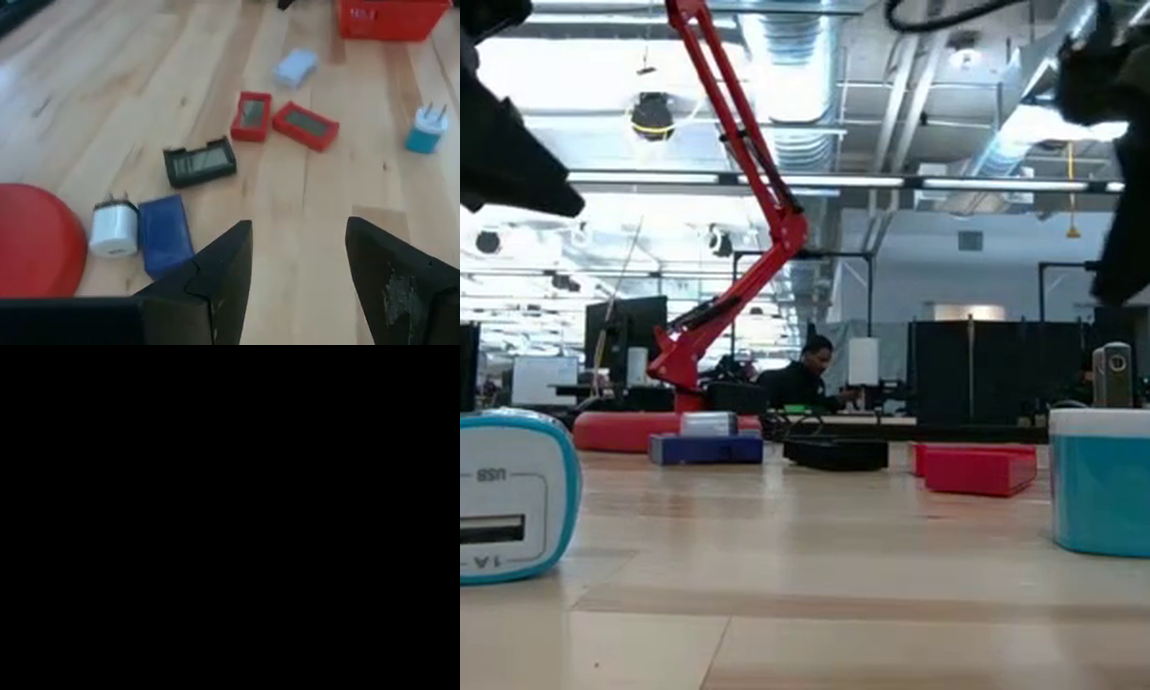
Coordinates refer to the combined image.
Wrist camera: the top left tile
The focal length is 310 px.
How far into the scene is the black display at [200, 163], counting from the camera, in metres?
Approximately 0.285 metres.

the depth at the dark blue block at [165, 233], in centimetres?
About 23.5 centimetres.

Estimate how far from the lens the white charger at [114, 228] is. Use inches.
Looks like 8.7 inches.

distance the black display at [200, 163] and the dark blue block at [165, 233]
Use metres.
0.076 metres

